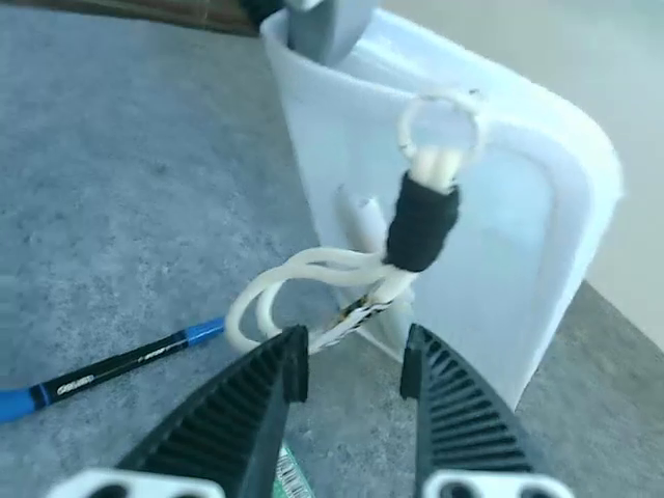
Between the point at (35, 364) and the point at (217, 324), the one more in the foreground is the point at (35, 364).
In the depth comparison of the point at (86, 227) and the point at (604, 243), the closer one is the point at (86, 227).
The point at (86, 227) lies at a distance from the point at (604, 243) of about 17 in.
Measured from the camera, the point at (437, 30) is 22 in away.
